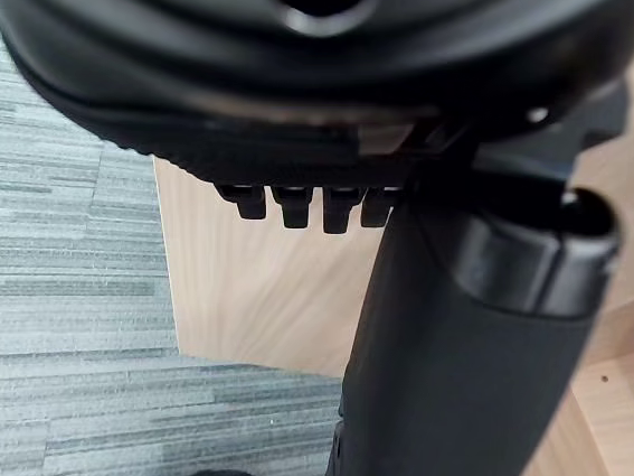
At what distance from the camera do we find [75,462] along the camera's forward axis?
450 mm

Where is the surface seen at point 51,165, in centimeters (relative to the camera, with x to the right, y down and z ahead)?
(-54.3, -14.7, 70.3)

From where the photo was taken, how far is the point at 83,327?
21.62 inches

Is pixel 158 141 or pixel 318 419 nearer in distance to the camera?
pixel 158 141

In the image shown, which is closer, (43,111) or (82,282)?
(82,282)

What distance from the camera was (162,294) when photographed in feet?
2.03

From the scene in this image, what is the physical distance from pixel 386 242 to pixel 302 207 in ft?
0.24

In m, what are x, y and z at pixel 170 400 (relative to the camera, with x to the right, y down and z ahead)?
(-0.239, 0.264, 0.524)

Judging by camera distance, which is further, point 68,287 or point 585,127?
point 68,287

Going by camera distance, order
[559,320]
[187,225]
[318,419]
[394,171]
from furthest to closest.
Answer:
[318,419] > [187,225] > [394,171] > [559,320]

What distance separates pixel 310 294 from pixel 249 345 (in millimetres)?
195

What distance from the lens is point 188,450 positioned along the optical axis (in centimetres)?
49.4

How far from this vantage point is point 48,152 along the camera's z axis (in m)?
0.72

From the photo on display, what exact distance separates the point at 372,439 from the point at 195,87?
6.1 cm

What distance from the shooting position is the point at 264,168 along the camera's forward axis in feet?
0.23

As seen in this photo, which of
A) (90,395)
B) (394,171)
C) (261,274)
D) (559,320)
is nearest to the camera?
(559,320)

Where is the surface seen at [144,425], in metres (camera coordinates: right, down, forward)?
(-0.267, 0.290, 0.497)

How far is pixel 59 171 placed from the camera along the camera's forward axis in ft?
2.30

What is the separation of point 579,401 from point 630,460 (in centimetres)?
12.1

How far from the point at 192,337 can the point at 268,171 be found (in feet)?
1.43

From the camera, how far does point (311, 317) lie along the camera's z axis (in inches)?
14.58

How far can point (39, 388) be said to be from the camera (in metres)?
0.49

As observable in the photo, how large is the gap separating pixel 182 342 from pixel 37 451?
251 millimetres
